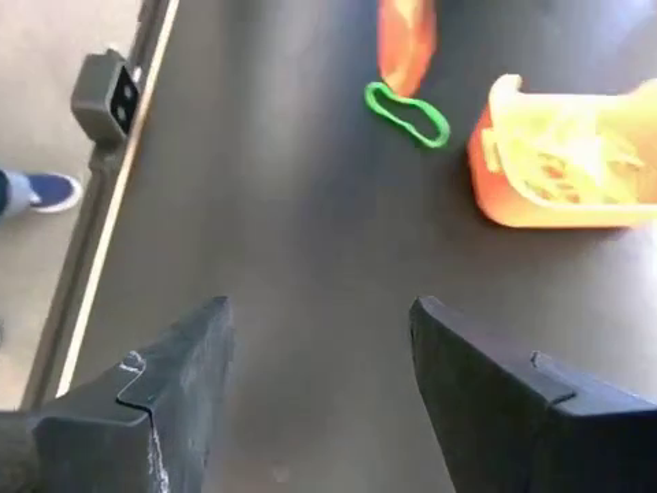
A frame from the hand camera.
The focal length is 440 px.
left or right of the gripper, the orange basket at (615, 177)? Right
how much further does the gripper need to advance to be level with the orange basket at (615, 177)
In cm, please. 23.5 cm
